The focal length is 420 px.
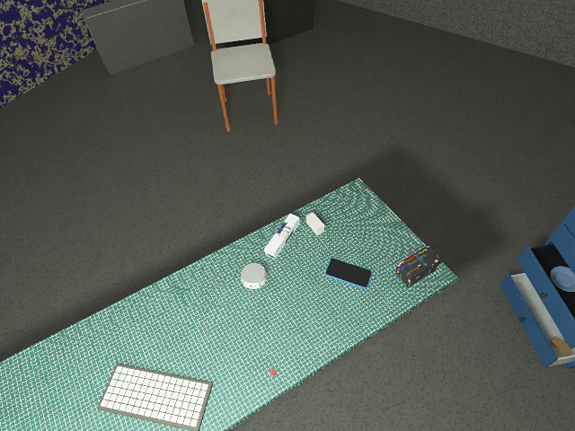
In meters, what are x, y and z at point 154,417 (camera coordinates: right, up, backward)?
(-0.364, -0.557, -1.150)

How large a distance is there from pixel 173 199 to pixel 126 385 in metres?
1.812

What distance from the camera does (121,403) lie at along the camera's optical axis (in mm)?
1177

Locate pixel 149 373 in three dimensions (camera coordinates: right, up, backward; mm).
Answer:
(-403, -460, -1222)

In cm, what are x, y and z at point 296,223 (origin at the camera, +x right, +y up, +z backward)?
(3.1, -2.7, -150.1)

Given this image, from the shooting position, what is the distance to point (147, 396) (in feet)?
3.880

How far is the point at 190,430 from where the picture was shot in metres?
1.137

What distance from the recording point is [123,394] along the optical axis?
1188 mm

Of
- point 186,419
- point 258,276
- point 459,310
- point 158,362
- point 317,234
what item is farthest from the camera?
point 459,310

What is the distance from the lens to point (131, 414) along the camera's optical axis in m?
1.159

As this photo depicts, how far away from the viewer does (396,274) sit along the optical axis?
1.393 meters

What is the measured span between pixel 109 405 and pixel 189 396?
0.224 meters

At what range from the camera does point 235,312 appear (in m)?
1.344

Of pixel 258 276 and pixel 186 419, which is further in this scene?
pixel 258 276

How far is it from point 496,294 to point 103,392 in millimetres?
2062

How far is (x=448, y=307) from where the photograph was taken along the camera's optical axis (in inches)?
91.46

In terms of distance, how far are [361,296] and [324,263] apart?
0.557ft

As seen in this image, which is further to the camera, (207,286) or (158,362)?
(207,286)

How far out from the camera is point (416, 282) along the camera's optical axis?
1.376 meters

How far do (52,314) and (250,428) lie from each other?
1.317m

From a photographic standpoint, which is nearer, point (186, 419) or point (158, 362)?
point (186, 419)

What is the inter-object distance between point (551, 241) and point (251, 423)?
1720 millimetres

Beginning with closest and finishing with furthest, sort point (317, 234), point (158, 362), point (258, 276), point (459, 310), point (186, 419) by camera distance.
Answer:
point (186, 419) < point (158, 362) < point (258, 276) < point (317, 234) < point (459, 310)
